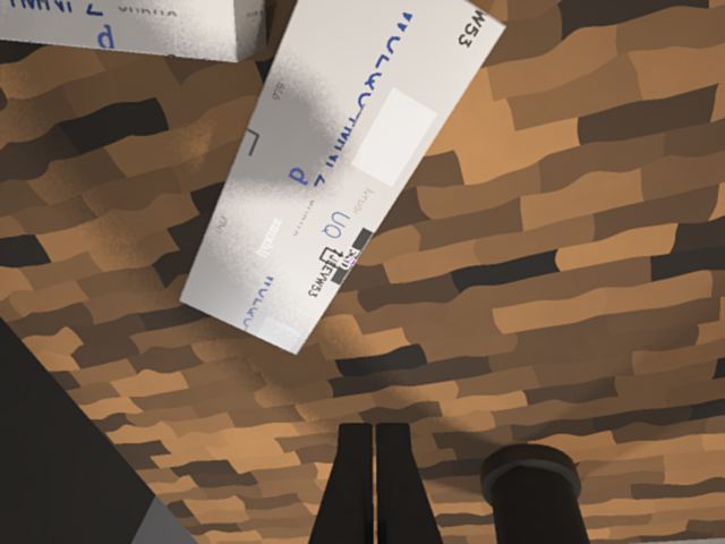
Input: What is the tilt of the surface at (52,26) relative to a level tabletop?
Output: Around 0°
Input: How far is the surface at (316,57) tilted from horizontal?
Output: Around 0°
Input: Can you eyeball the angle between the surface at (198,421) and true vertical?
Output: Around 90°
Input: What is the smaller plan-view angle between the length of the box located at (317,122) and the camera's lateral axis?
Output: Around 62°
